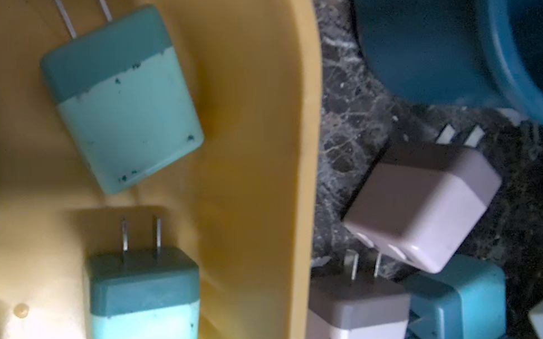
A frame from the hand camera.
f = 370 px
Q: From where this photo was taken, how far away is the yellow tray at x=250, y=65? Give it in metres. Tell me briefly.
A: 0.118 meters or so.
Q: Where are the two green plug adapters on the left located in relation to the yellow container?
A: Inside the yellow container
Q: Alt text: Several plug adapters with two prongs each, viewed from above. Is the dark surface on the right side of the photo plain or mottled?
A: Mottled
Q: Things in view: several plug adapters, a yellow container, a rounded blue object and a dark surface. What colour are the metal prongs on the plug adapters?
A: Silver
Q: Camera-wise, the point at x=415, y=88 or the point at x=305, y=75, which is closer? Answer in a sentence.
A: Pretty sure it's the point at x=305, y=75.
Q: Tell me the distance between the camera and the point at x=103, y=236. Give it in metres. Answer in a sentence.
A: It's roughly 0.136 meters from the lens.
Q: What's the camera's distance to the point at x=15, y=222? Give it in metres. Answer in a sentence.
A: It's roughly 0.118 meters from the lens.
